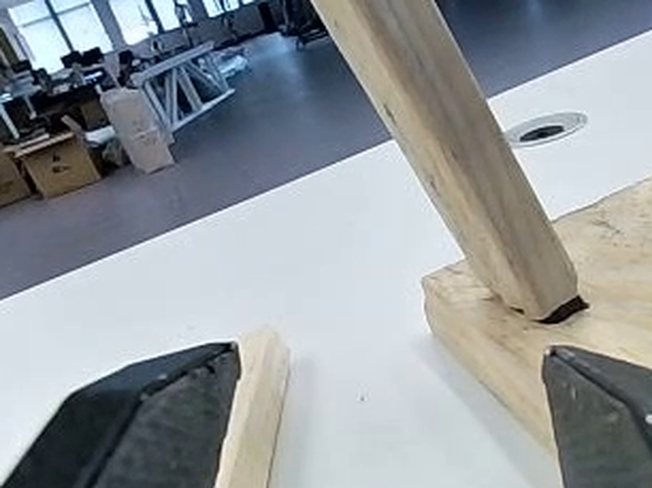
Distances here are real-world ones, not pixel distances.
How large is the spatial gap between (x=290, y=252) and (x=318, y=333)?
11.3cm

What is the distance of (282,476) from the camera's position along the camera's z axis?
210 millimetres

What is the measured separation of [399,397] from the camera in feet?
0.747

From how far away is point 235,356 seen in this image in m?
0.099

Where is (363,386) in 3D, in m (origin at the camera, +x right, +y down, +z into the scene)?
(0.014, 0.054, 0.241)

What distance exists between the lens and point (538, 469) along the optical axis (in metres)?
0.173

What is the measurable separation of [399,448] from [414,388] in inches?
1.22

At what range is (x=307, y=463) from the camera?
0.695 feet

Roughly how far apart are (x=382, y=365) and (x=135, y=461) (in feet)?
0.617

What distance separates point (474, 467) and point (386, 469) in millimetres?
29

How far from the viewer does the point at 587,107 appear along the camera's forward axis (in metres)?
0.453

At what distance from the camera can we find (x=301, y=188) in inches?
19.90

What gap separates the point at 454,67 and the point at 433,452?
0.114 meters

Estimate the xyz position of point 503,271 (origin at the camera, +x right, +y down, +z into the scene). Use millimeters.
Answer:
(52, 8, 184)

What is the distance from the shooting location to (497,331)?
0.192 m

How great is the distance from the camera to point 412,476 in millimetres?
189

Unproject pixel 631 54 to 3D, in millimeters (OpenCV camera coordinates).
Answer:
(253, -156, 534)

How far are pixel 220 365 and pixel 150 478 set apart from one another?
25mm
